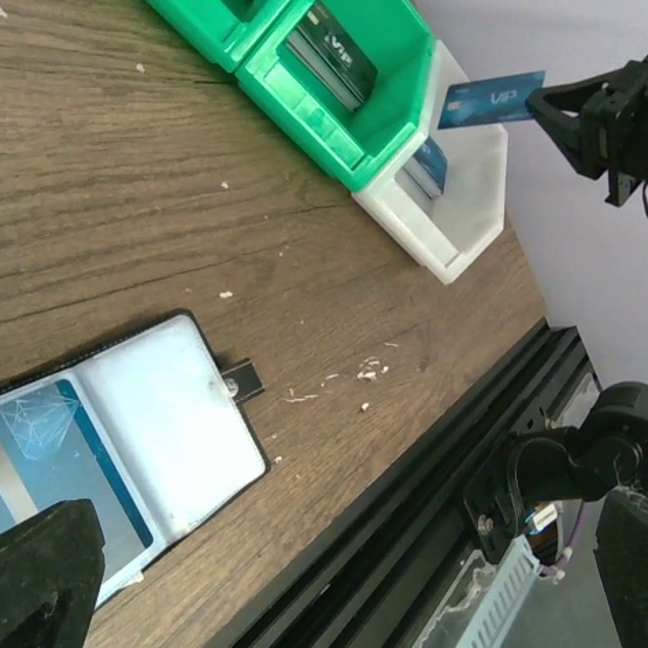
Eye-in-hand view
Query: What distance lies between the green tray near (348, 143) and the tips of the gripper?
Result: 0.343 meters
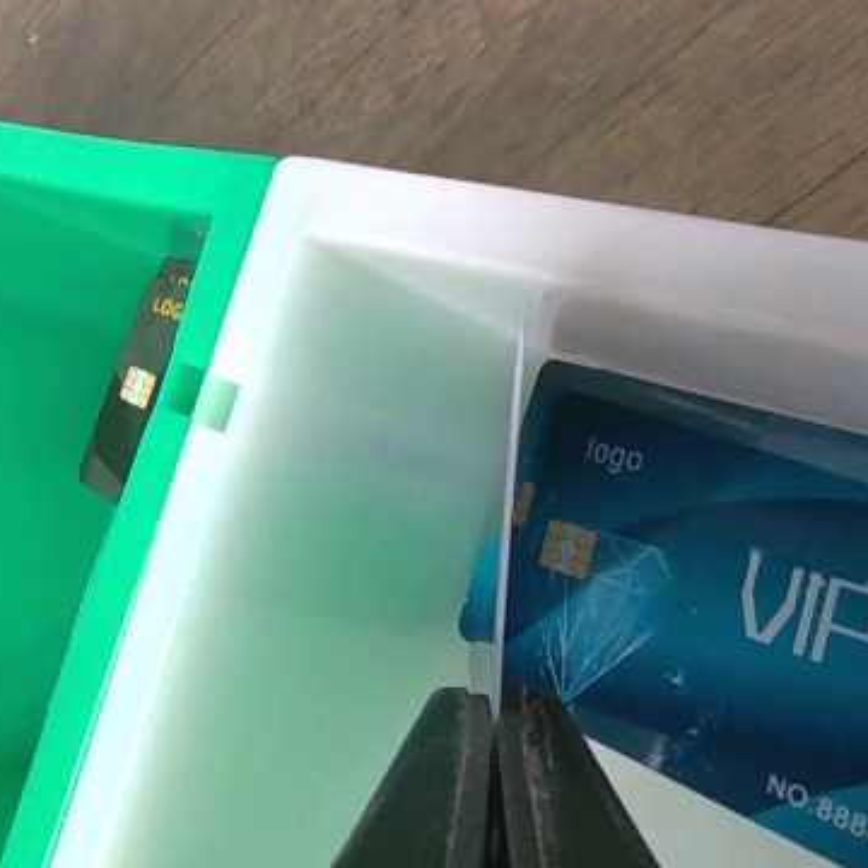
Query: What distance lies between the blue VIP credit card near (818, 623) and the tips of the gripper?
Result: 0.063 meters
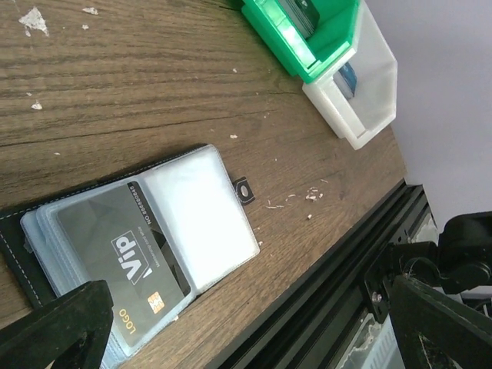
Query: What distance lies between the grey credit card near (113, 231) and the tips of the gripper?
Result: 0.117 meters
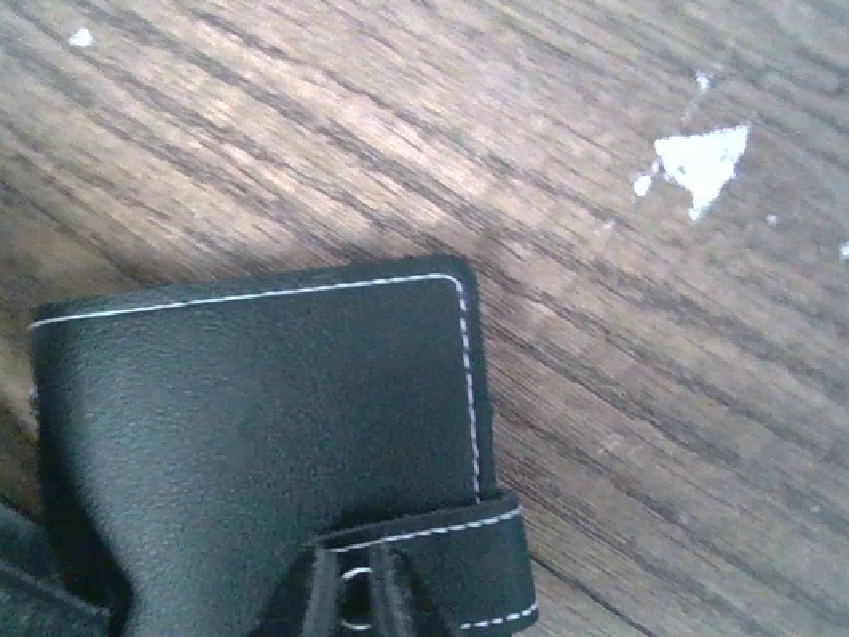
Query: What distance lies between the white scuff near (699, 162) and the tips of the gripper?
Result: 0.097 meters
